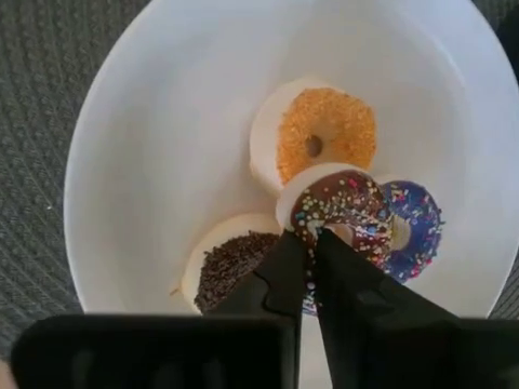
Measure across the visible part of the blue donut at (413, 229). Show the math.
True size: about 4.1 cm
Edge pixels: (411, 181), (414, 276)
Apparent size = sqrt((414 - 411)^2 + (276 - 181)^2) = 95 px
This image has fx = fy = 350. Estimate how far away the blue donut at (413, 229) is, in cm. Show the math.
Distance = focal length * true size / apparent size = 350 * 4.1 / 95 = 15.1 cm
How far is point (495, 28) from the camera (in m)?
0.180
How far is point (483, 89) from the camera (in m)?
0.162
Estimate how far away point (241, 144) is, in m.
0.140
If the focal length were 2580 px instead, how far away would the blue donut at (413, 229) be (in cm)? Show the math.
Distance = focal length * true size / apparent size = 2580 * 4.1 / 95 = 111.3 cm
